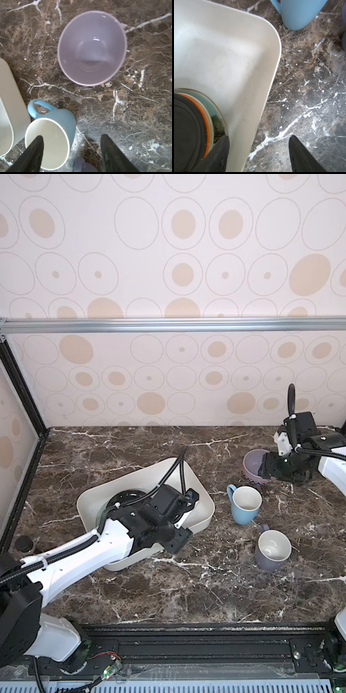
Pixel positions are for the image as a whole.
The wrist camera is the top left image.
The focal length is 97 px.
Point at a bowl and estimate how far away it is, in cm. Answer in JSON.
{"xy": [92, 47], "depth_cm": 20.6}
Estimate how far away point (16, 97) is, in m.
0.26
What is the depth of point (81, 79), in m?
0.18
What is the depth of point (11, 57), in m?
0.30
